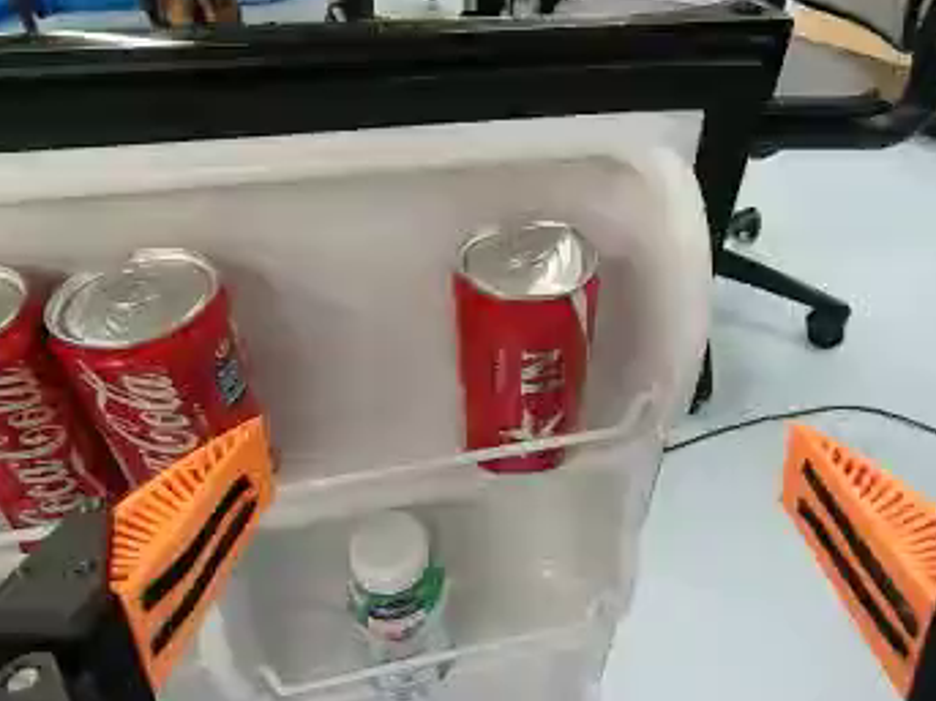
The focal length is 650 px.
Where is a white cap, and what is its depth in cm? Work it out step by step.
Position in the image: (386, 546)
Endpoints: (350, 553), (429, 553)
Apparent size = 429 - 350 = 79 px
True size ~ 4.0 cm
Depth = focal length * true size / apparent size = 650 * 4.0 / 79 = 32.9 cm
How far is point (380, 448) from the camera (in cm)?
31.2
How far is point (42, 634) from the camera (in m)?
0.105
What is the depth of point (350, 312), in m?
0.275
